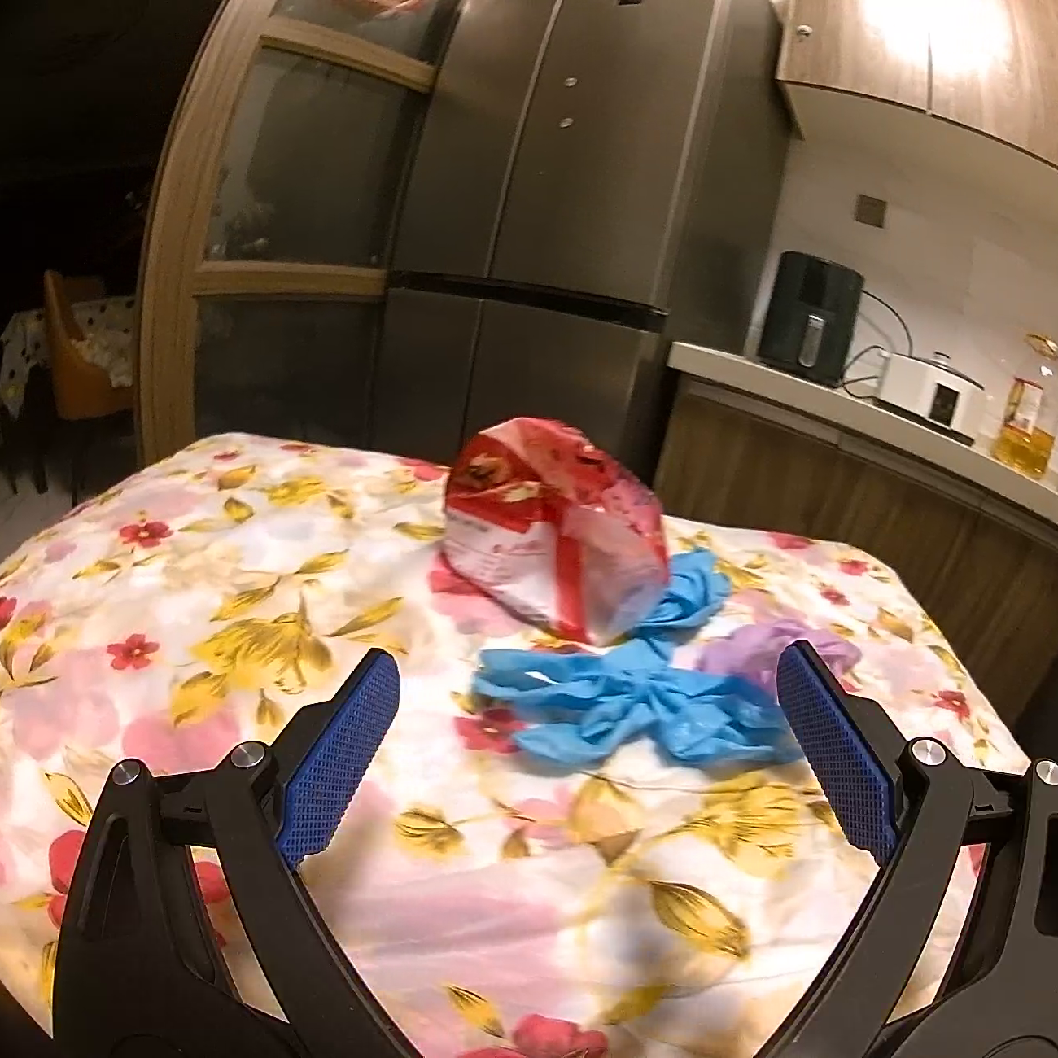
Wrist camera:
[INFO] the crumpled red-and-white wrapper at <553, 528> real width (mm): 144
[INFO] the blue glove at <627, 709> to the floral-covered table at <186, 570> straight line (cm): 25.4
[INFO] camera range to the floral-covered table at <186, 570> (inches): 8.5
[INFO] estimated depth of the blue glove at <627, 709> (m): 0.200
